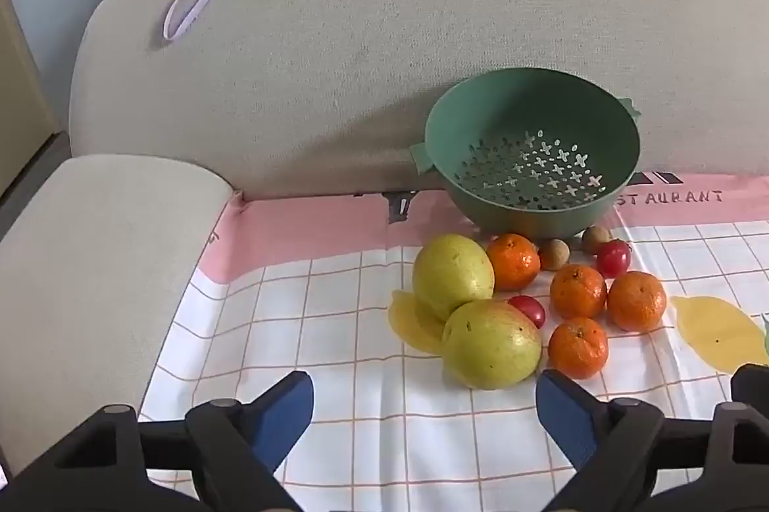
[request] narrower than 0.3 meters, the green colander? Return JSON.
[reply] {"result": true}
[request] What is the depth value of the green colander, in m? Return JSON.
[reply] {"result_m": 0.520}
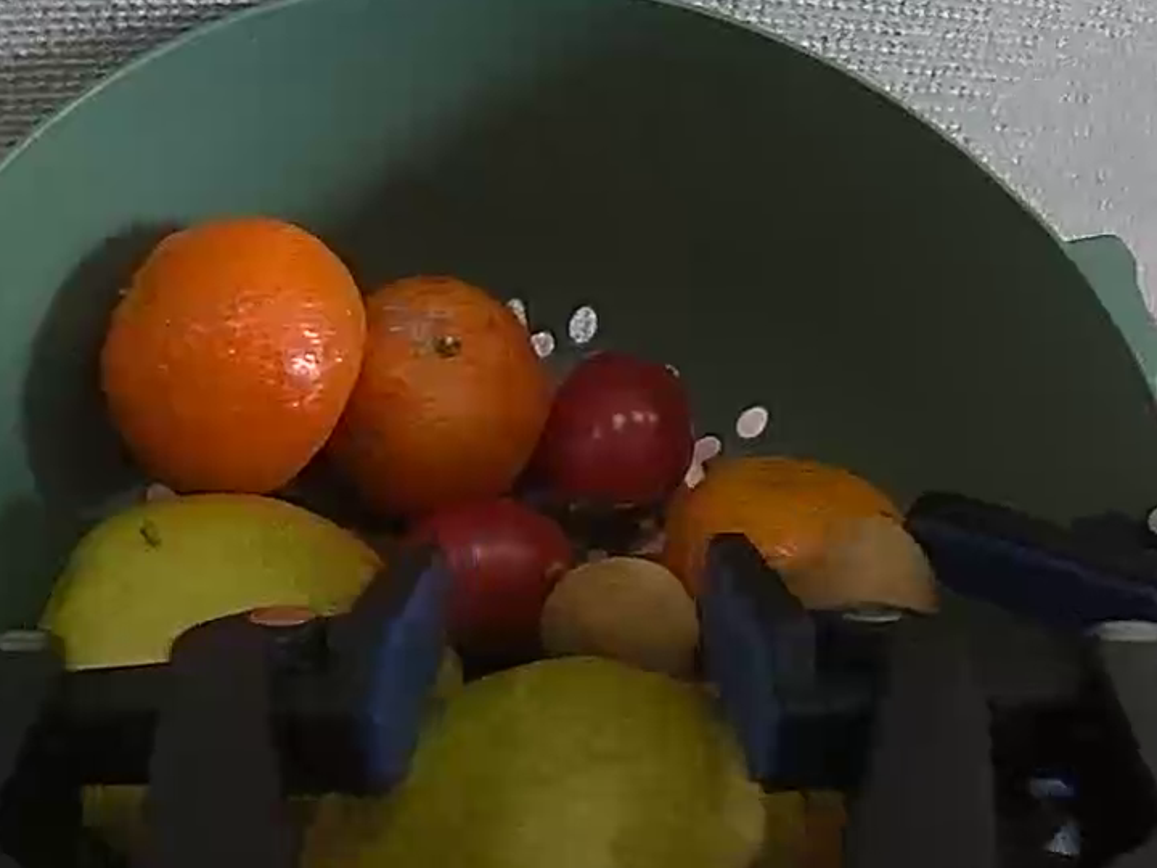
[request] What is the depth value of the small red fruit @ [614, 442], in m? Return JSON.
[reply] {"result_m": 0.225}
